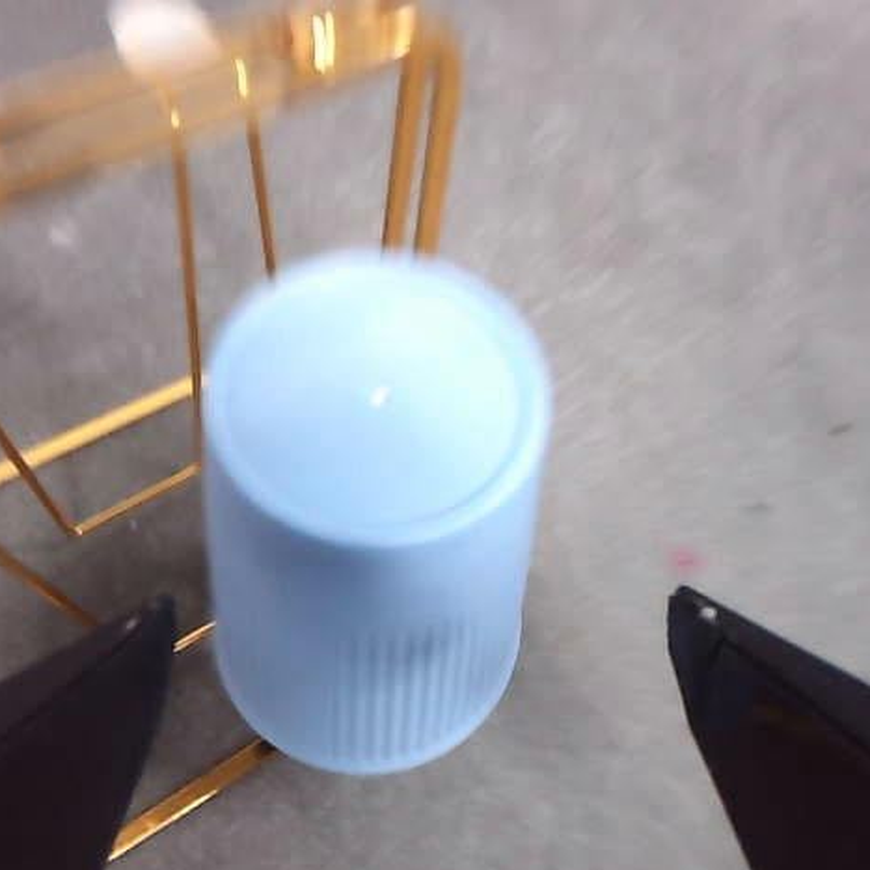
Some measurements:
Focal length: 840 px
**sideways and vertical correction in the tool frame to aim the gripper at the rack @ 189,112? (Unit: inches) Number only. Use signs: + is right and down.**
[-1.7, -2.9]

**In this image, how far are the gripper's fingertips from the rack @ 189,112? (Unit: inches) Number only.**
4.0

